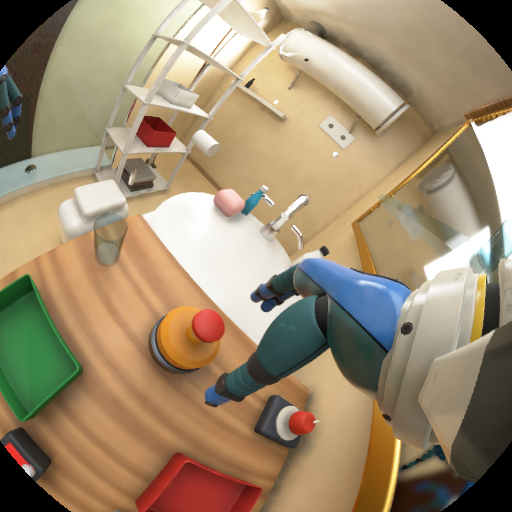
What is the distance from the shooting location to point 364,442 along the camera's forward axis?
0.174 metres

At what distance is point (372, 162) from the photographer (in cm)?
156.8

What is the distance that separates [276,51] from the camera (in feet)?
4.350

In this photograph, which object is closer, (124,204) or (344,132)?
(124,204)

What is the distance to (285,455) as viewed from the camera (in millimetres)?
230

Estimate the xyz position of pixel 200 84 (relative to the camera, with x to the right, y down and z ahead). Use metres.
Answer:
(-0.676, -2.090, 1.581)

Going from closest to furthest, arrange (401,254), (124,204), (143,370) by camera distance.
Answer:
(143,370) < (401,254) < (124,204)

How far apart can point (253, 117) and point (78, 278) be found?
2.358 metres

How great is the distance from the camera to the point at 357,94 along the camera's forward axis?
1.077m

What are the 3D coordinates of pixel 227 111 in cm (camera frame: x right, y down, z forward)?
(-36.2, -183.3, 191.2)

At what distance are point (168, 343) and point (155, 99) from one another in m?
1.413

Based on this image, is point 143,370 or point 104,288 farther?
point 104,288

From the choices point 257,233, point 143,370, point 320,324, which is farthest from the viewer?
point 257,233

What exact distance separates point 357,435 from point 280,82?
2.678 meters

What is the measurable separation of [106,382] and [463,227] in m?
0.777

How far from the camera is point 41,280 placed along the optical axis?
0.155m

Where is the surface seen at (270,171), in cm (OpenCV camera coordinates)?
(16.9, -98.3, 206.2)

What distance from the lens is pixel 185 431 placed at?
7.27 inches

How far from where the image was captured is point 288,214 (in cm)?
47.1

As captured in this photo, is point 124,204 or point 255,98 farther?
point 255,98

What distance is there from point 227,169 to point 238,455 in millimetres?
2541

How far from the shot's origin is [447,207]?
37.1cm

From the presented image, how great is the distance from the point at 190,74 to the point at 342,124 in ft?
5.821
